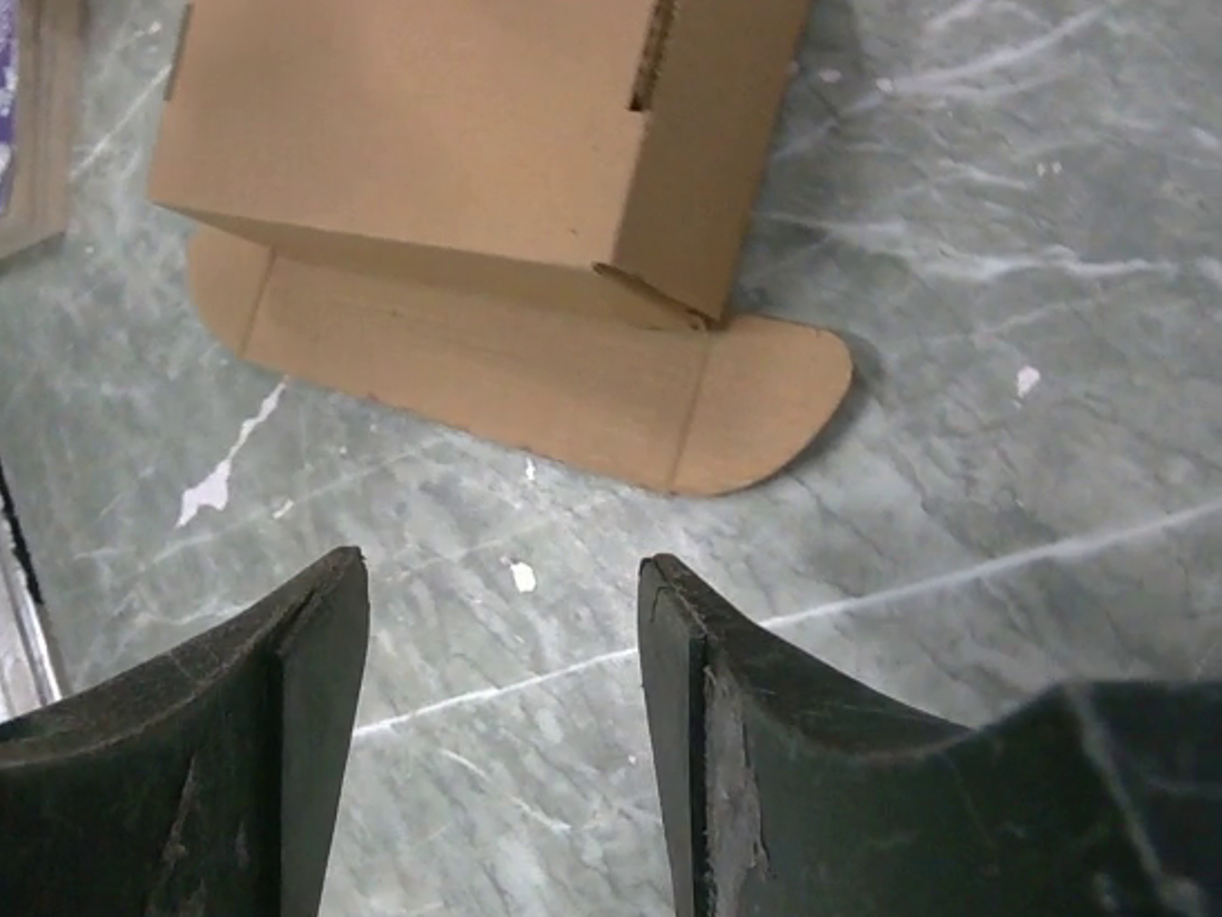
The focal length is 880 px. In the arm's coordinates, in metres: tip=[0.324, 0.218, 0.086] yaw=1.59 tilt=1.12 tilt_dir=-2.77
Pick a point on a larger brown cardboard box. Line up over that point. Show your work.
Larger brown cardboard box: pixel (487, 141)
Spot straight below the gripper: (710, 561)
Offset right in the picture: about -0.024 m
Offset up in the picture: about 0.090 m
Picture right, in the arm's axes = (cos(yaw), sin(yaw)) = (cos(1.59), sin(1.59)) = (-0.019, 1.000)
Picture up, in the arm's axes = (-sin(yaw), cos(yaw)) = (-1.000, -0.019)
Move = offset right * picture right + offset up * picture up = -0.024 * (-0.019, 1.000) + 0.090 * (-1.000, -0.019) = (-0.090, -0.026) m
Target = tip + move = (0.324, 0.218) + (-0.090, -0.026) = (0.234, 0.192) m
Length of the move = sqrt((-0.090)^2 + (-0.026)^2) = 0.094 m
Already lined up (within 0.02 m)? 0.094 >= 0.02, so no
